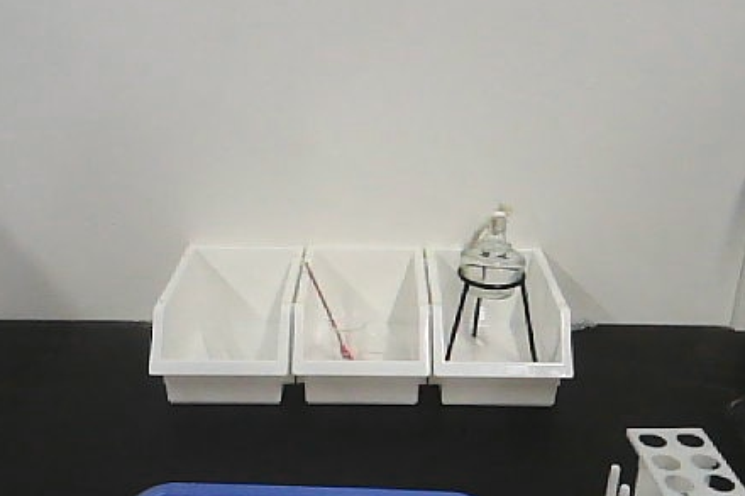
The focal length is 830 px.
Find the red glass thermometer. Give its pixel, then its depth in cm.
(346, 351), 103.9 cm
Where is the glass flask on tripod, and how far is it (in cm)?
(493, 266), 100.5 cm
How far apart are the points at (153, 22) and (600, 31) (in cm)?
53.4
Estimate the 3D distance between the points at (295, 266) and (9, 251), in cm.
39.4
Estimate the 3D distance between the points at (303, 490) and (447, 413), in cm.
23.6
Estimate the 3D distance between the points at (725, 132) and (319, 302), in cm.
55.8
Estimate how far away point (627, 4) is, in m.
0.98
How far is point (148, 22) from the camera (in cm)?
99.7
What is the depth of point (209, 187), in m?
1.07
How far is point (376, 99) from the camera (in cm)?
102.5
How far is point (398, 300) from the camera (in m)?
1.12
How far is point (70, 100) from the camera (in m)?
1.04
